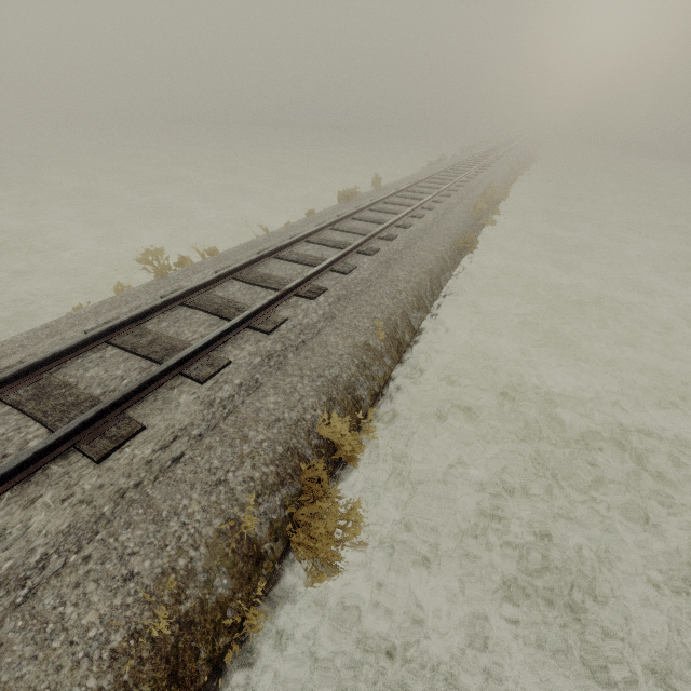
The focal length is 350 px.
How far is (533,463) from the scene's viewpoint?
515 centimetres

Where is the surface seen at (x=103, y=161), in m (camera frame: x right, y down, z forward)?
(-18.09, -13.74, 25.78)

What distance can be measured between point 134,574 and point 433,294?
7.48 meters

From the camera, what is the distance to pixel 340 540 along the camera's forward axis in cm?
384

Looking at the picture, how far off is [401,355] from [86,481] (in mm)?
4873

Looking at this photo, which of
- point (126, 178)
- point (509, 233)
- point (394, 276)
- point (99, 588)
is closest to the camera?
point (99, 588)

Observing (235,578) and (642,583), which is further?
(642,583)

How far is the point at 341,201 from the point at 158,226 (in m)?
7.66

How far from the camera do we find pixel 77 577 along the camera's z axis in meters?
2.85

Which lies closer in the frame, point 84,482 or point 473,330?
point 84,482

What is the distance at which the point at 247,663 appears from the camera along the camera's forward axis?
9.86ft

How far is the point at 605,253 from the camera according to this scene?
44.6ft

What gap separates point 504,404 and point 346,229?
6.80 metres

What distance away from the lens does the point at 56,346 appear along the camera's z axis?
5.20 meters

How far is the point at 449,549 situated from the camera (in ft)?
13.3

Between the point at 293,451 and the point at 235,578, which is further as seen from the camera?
the point at 293,451

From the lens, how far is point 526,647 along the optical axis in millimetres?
3309

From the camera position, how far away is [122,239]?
12.7 meters

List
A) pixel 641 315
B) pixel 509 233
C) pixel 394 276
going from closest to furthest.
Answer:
pixel 394 276, pixel 641 315, pixel 509 233

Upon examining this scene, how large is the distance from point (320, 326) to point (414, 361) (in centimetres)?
201

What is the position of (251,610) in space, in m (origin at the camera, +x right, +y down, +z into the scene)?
(-0.86, 2.41, 3.14)

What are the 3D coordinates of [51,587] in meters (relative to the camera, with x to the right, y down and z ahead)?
(-2.37, 1.95, 2.78)
